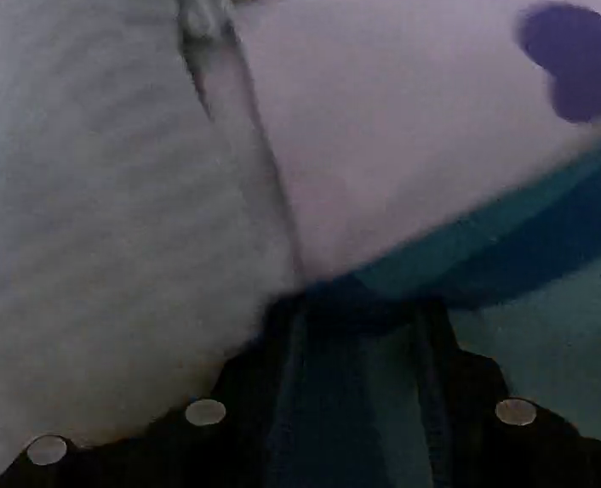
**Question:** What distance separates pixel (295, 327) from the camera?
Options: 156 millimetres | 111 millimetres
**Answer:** 111 millimetres

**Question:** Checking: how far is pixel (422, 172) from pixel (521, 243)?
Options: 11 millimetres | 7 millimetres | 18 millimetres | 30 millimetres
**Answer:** 30 millimetres

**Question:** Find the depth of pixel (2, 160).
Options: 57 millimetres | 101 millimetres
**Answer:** 101 millimetres

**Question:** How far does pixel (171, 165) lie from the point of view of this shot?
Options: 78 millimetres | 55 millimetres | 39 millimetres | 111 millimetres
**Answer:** 111 millimetres

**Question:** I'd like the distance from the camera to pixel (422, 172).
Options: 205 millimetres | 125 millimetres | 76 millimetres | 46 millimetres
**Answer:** 125 millimetres

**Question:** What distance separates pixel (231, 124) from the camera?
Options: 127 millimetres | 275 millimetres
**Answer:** 127 millimetres

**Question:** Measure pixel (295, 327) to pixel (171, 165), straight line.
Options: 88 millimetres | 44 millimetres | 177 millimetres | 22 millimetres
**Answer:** 44 millimetres

